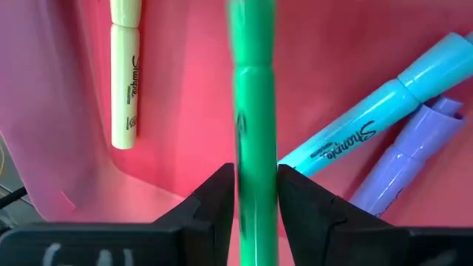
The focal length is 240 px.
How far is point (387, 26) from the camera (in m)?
0.108
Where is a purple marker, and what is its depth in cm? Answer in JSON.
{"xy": [403, 170], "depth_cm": 11.8}
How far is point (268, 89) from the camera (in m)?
0.091
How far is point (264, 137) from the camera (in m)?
0.092
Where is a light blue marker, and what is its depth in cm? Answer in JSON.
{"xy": [377, 125], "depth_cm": 10.9}
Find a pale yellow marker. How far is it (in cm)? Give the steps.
Pixel: (125, 81)
Opposite edges: (111, 74), (137, 74)
Span in the image = 137 - 111 = 26 px
True span ~ 1.6 cm
Depth = focal length * true span / span in the image = 240 * 1.6 / 26 = 14.8 cm
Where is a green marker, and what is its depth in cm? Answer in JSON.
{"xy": [254, 111], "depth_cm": 9.0}
